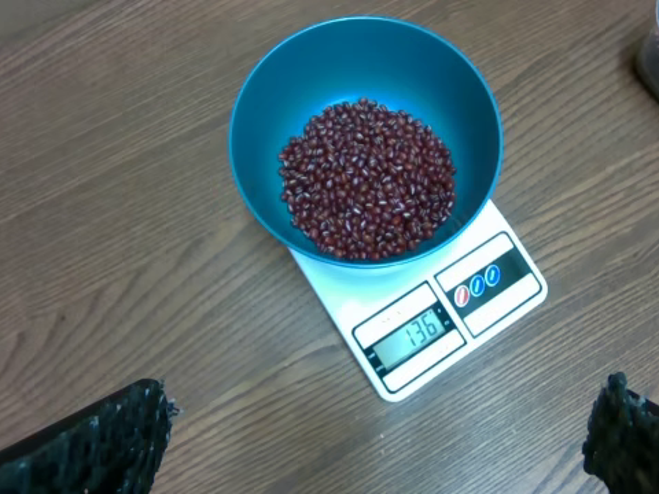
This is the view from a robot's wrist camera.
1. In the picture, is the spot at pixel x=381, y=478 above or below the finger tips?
Below
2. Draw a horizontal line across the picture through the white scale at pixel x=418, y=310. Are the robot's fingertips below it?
Yes
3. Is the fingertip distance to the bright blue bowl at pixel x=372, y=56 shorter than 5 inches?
No
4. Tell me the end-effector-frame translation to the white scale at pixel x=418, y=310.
Right: 0.9 inches / down: 4.5 inches / forward: 8.0 inches
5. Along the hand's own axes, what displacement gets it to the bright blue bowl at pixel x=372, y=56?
Left: 0.4 inches / up: 2.2 inches / forward: 10.7 inches
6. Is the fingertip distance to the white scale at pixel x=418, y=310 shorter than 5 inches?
No
